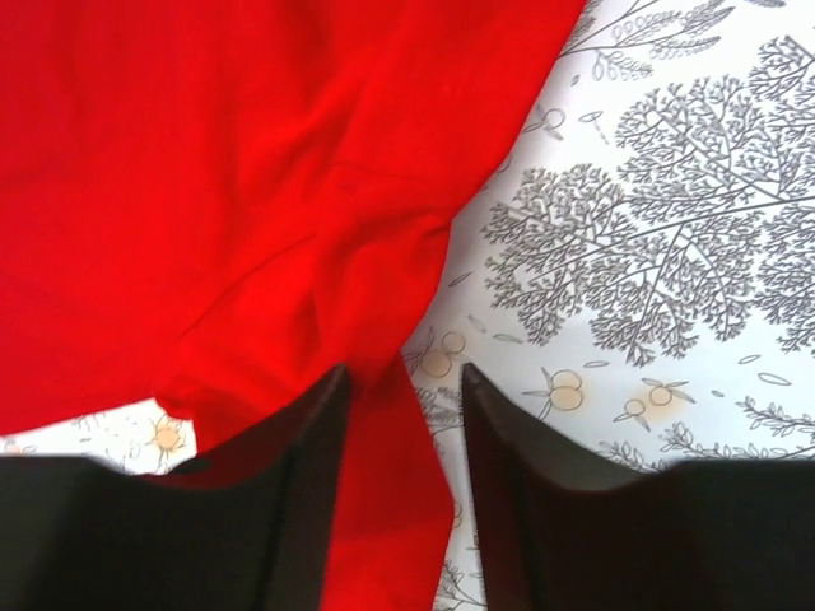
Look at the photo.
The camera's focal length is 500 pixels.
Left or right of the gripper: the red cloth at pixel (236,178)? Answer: Left
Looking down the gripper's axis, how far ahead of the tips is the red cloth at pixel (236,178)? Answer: Approximately 0.076 m
